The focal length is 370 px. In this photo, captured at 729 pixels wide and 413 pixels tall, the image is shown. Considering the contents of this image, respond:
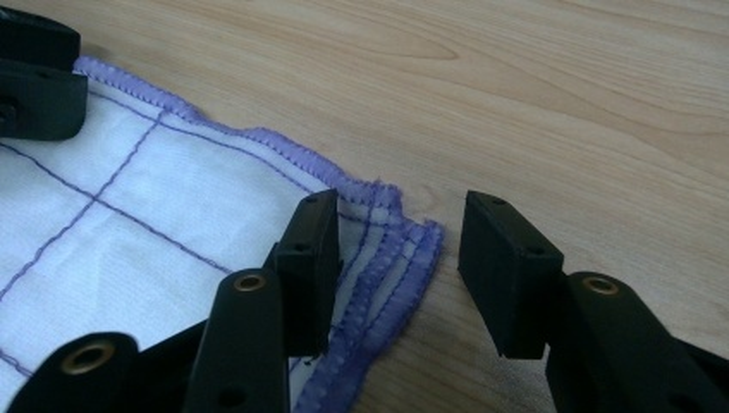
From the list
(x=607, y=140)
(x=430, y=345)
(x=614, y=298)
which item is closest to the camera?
(x=614, y=298)

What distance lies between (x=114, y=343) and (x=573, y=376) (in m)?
0.074

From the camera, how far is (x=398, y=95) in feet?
0.456

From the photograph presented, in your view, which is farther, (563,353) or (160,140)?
(160,140)

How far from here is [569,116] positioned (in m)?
0.130

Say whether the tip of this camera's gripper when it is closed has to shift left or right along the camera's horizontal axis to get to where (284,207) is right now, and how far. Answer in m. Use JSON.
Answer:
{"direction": "left", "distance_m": 0.033}

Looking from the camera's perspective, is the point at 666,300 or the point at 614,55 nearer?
the point at 666,300

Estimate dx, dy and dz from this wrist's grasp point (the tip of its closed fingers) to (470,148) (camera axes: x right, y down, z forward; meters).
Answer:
(0.027, -0.028, 0.014)

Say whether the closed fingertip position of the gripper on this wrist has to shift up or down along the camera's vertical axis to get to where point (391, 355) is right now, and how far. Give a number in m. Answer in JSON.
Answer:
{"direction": "down", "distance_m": 0.031}

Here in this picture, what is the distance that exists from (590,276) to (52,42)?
18.9cm

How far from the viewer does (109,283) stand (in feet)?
0.353

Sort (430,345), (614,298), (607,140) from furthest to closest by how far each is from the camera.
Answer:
(607,140), (430,345), (614,298)

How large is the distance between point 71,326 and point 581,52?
0.193m

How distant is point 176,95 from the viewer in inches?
5.48

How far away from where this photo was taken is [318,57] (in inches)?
5.91

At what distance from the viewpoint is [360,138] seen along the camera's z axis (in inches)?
5.17

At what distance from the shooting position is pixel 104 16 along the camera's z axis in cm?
17.0

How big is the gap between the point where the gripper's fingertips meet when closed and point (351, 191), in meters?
0.020

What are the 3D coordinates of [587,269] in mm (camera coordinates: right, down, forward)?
(64, 18, 106)

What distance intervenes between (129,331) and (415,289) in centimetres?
7.4

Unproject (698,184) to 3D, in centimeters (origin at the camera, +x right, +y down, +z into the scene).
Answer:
(10.5, -0.7, 11.6)

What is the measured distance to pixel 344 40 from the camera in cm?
15.3

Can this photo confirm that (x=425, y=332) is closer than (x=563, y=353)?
No

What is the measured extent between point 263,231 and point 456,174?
6.4 centimetres

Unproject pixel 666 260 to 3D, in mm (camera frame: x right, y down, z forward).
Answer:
(87, 15, 106)

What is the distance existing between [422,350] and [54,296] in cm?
10.6

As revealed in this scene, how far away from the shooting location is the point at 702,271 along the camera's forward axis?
10.5 cm
